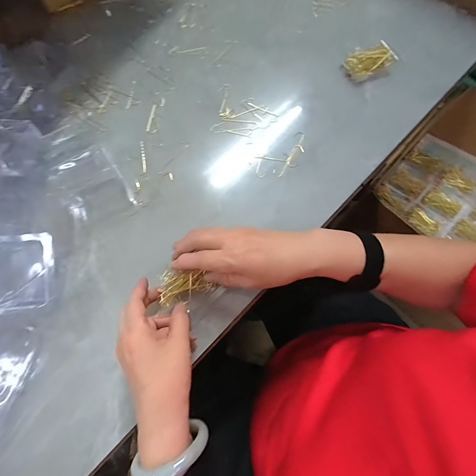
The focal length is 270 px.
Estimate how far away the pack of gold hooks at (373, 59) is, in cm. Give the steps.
Endpoints: (345, 73), (390, 47)
Real size ≈ 8.5 cm
Apparent size = √((390 - 345)² + (73 - 47)²) = 52 px
Distance = focal length × real size / apparent size = 270 × 8.5 / 52 = 44.1 cm
